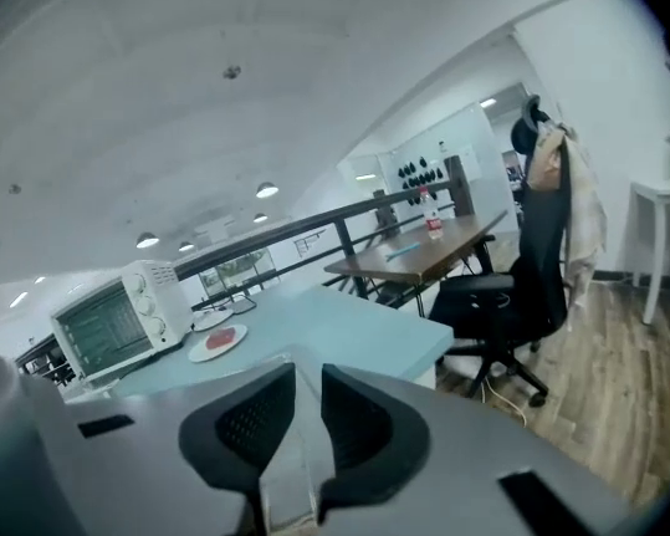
Q1. Depth to the spot at pixel (484, 225), please.
A1. 70.6 cm

Q2. Range to the spot at pixel (369, 170)?
A2. 399.9 cm

Q3. which of the spot at pixel (368, 157) and the spot at pixel (305, 350) does the camera see from farther away
A3. the spot at pixel (368, 157)

Q4. Which of these two is further from the camera: the spot at pixel (290, 299), the spot at pixel (469, 391)?
A4. the spot at pixel (469, 391)

Q5. From where this photo was taken, how far away is the spot at pixel (363, 168)?
A5. 392.6 cm

Q6. What is the direct line distance between the spot at pixel (484, 225) and the spot at pixel (290, 299)?
A6. 84.5 cm

